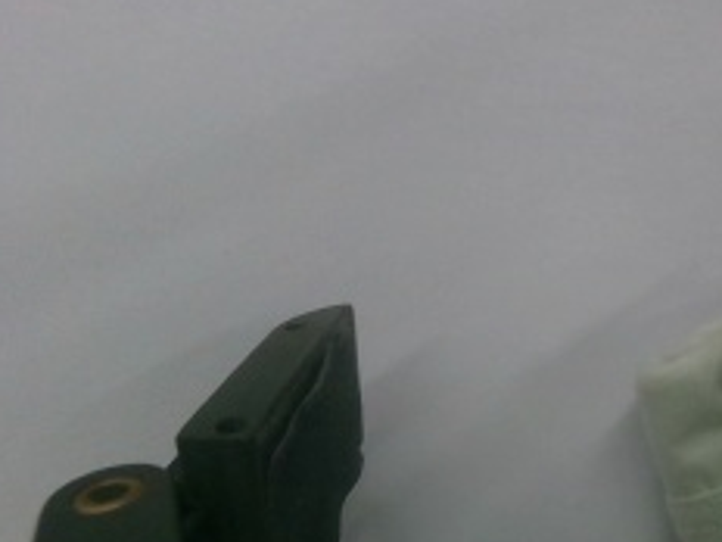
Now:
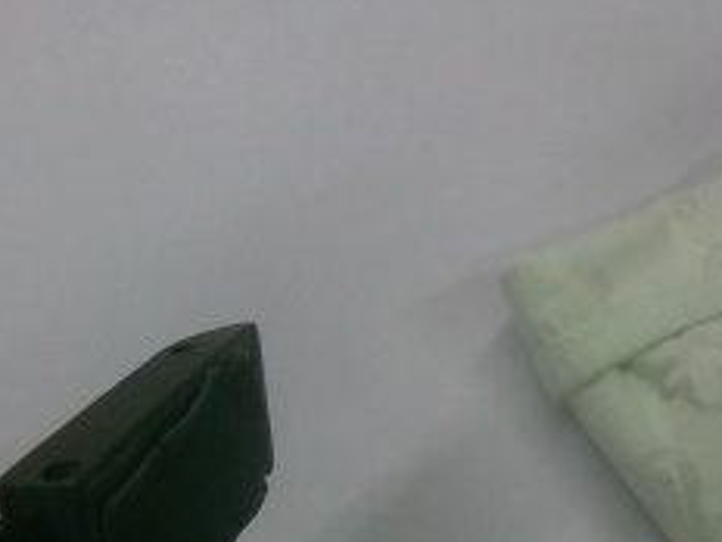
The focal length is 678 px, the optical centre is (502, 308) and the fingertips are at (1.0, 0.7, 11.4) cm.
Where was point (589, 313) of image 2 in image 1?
out of view
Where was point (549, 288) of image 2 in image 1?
[707, 414]
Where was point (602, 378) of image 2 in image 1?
out of view
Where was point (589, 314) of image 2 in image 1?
out of view
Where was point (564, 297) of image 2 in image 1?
out of view
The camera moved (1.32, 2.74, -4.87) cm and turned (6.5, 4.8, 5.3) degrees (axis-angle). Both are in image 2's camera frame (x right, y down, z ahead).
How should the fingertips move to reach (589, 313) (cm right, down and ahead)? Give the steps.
Same point in image 1: out of view, so can't triangulate
Estimated depth ≈ 14.2 cm
Right of the camera = (x - centre x) · depth / focal length = (589 - 502) · 14.2 / 678 = 1.8 cm
Down from the camera = (y - centre y) · depth / focal length = (313 - 308) · 14.2 / 678 = 0.1 cm
From the fingertips = (right, down, depth) - fingertips = (1.8, 0.1, 14.2) - (1.0, 0.7, 11.4) = (0.8, -0.6, 2.8) cm
If I closed now, would that point be between the fingertips? no
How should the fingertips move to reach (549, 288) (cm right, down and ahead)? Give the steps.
Same point in image 1: (707, 414)
Lens distortion: small
With the camera's turn undone = (707, 414) rotated by (-6.5, -4.8, -5.3) degrees = (663, 474)
Parallax in y = 474 - 288 = 186 px
Pixels from centre = 474 - 308 = 166 px
Depth = (focal length · move down - pixels from centre · move ahead) / parallax = (678 · 2.74 - 166 · (-4.87)) / 186 = (1857.72 - (-808.42)) / 186 = 2666.14 / 186 = 14.3 cm
Right of the camera = (x - centre x) · depth / focal length = (549 - 502) · 14.3 / 678 = 1.0 cm
Down from the camera = (y - centre y) · depth / focal length = (288 - 308) · 14.3 / 678 = -0.4 cm
From the fingertips = (right, down, depth) - fingertips = (1.0, -0.4, 14.3) - (1.0, 0.7, 11.4) = (0.0, -1.1, 2.9) cm
If I closed now, would that point be between the fingertips? no
